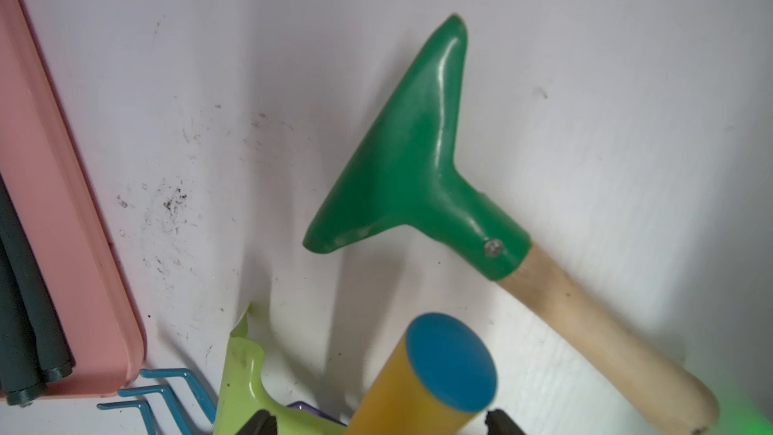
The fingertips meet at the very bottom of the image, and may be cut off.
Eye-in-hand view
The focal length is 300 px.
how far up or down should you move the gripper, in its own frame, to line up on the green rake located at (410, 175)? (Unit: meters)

Up: 0.068 m.

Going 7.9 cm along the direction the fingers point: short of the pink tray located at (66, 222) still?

Yes.

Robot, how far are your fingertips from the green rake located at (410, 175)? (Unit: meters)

Roughly 0.073 m.

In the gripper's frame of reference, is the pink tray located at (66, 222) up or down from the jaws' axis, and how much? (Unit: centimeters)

Up: 2.3 cm.

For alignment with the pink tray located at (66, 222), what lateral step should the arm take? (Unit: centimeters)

Left: 19.0 cm.

